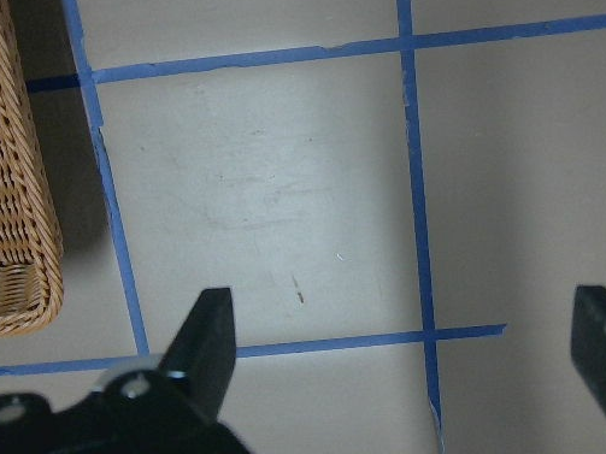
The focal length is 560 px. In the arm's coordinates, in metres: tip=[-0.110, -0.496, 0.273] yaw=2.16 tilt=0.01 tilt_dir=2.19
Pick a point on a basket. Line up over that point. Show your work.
Basket: pixel (12, 230)
Where the gripper would land: (382, 140)
Offset right in the picture ≈ -0.280 m
Offset up in the picture ≈ -0.063 m
Picture right, in the arm's axes = (cos(yaw), sin(yaw)) = (cos(2.16), sin(2.16)) = (-0.556, 0.831)
Picture up, in the arm's axes = (-sin(yaw), cos(yaw)) = (-0.831, -0.556)
Move = offset right · picture right + offset up · picture up = -0.280 · (-0.556, 0.831) + (-0.063) · (-0.831, -0.556) = (0.208, -0.198) m
Target = tip + move = (-0.110, -0.496) + (0.208, -0.198) = (0.098, -0.694) m
Length of the move = √(0.208² + (-0.198)²) = 0.287 m
Lined up before moving (within 0.02 m)? 0.287 ≥ 0.02, so no
